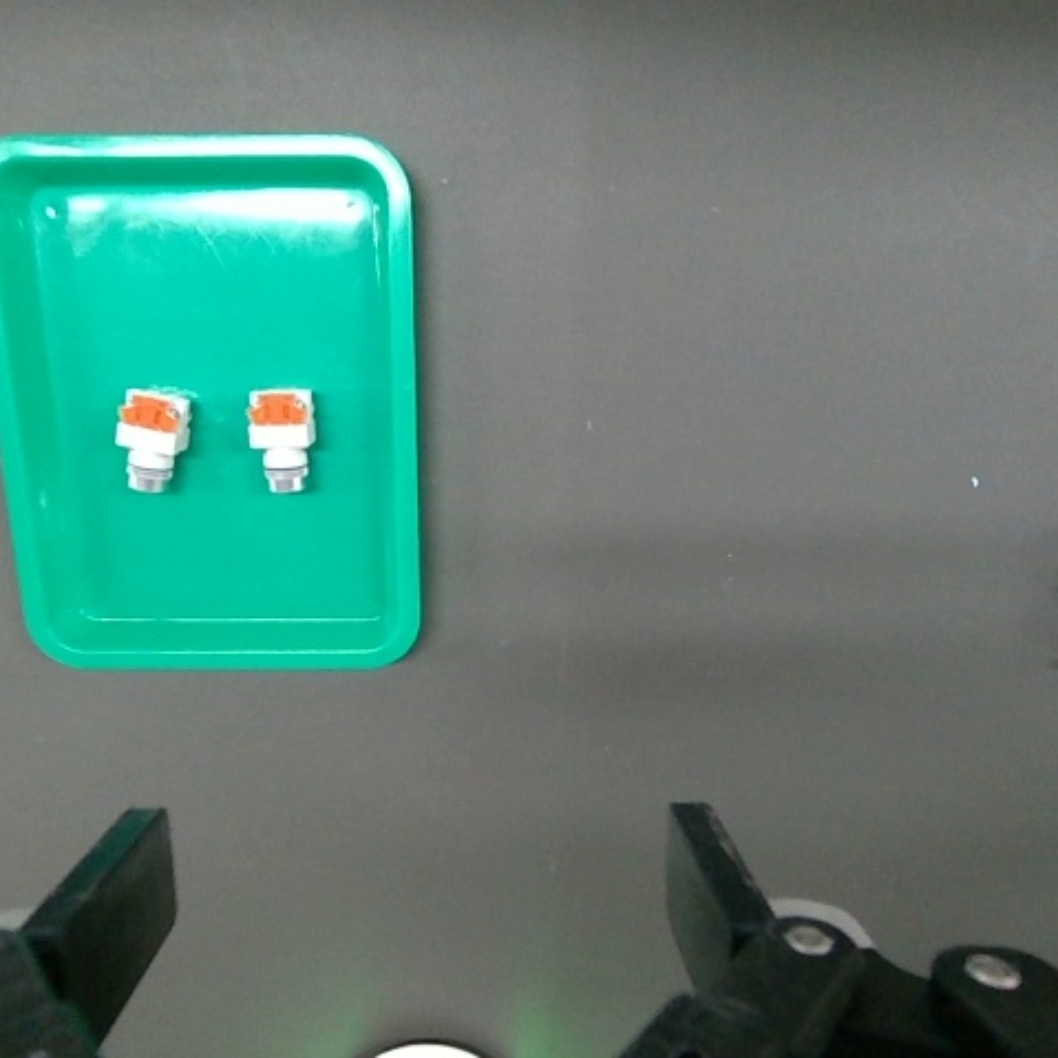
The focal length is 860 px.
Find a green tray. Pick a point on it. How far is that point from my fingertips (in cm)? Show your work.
Where the fingertips would meet: at (423, 863), depth ~ 16.4 cm
Green tray: at (213, 270), depth ~ 53.8 cm
Forward = object depth - fingertip depth = 53.8 - 16.4 = 37.4 cm
Right of the fingertips ~ -15.6 cm
Down from the fingertips ~ -23.2 cm
Distance = sqrt(forward**2 + right**2 + down**2) = sqrt(37.4**2 + (-15.6)**2 + (-23.2)**2) = 46.7 cm
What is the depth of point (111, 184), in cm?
52.3
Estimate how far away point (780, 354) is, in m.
0.55
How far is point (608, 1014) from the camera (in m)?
0.69
